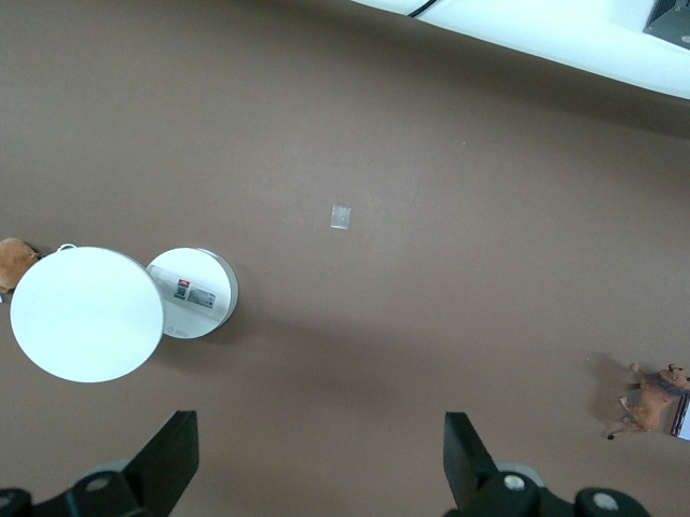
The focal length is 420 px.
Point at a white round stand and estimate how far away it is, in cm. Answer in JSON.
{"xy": [195, 280], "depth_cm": 53.4}
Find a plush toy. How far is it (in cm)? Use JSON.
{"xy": [662, 388], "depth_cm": 52.7}
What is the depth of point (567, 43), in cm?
56.3
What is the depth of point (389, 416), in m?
0.578
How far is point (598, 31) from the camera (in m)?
0.563
